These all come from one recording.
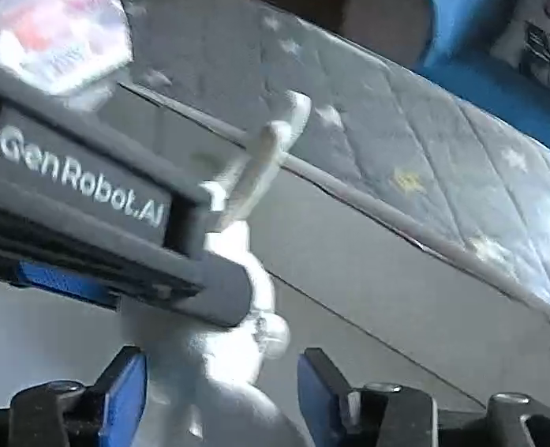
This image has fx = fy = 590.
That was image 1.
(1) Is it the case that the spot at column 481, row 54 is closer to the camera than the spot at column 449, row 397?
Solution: No.
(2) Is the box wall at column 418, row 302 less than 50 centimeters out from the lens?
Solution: Yes.
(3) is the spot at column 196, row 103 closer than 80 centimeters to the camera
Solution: Yes.
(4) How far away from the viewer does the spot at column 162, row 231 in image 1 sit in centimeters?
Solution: 9.1
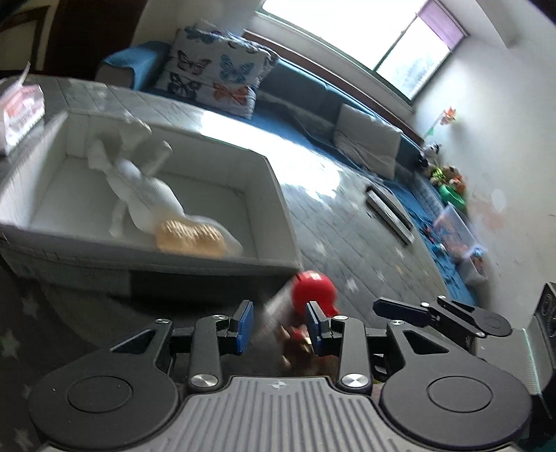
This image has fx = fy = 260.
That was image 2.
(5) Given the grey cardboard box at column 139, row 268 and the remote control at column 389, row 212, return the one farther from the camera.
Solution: remote control
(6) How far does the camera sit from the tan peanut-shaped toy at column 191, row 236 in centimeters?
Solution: 22.4
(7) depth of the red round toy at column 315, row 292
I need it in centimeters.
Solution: 26.2
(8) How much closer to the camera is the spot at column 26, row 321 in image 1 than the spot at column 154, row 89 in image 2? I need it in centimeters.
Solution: 83.9
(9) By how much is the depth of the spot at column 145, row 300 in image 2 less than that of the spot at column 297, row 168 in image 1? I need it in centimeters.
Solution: 6.2
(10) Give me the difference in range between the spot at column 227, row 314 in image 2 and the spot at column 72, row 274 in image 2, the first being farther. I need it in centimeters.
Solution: 10.5
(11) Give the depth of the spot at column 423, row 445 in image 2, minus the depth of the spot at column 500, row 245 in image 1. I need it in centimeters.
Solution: -32.3
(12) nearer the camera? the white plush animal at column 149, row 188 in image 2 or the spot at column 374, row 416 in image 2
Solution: spot at column 374, row 416 in image 2
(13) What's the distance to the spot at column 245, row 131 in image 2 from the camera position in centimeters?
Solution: 52.0
